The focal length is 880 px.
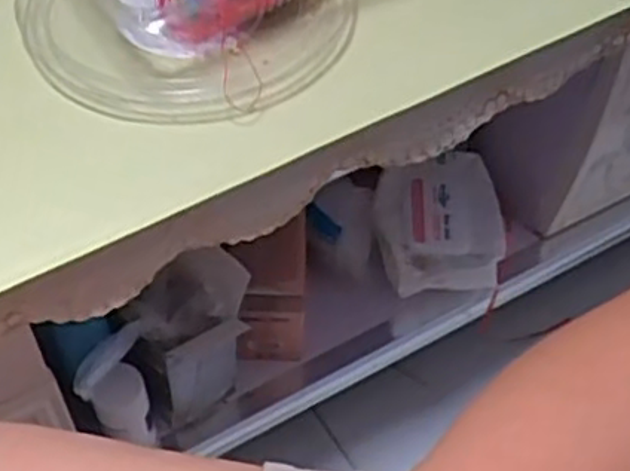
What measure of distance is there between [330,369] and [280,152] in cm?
37.6

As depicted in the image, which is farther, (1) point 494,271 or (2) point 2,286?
(1) point 494,271

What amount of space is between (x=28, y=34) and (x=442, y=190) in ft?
1.638

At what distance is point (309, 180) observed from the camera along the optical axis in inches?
23.00

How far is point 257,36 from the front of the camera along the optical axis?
62.3 cm

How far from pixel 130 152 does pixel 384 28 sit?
0.203 meters

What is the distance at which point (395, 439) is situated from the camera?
1022mm

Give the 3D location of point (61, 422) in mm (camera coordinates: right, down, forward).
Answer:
(-197, 146, 660)

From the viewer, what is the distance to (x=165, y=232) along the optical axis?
1.728 ft

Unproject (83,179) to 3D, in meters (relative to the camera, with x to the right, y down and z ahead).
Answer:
(-0.142, -0.035, 0.527)

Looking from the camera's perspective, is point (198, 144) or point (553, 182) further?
point (553, 182)

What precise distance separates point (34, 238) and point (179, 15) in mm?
182

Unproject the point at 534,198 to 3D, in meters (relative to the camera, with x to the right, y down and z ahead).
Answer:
(0.224, -0.038, 0.956)

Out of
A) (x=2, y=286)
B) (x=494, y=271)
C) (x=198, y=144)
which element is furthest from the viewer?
(x=494, y=271)

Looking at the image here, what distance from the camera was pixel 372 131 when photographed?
57.7 centimetres

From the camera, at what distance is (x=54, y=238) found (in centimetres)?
50.0

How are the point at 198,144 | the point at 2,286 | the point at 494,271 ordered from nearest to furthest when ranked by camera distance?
the point at 2,286 → the point at 198,144 → the point at 494,271

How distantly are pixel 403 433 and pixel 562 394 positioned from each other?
725 millimetres

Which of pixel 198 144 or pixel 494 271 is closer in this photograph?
pixel 198 144

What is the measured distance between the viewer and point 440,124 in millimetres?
615

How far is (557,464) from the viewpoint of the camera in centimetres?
29.5

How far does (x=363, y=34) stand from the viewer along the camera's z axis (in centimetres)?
62.0

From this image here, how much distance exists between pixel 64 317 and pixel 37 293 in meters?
0.031
